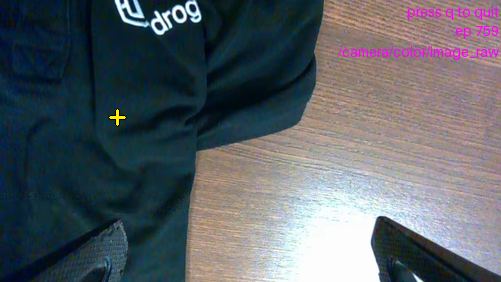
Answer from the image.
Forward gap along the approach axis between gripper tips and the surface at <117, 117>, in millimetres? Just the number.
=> 71
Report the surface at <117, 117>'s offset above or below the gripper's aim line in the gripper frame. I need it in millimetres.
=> 18 up
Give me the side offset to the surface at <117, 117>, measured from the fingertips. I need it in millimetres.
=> 79 to the left
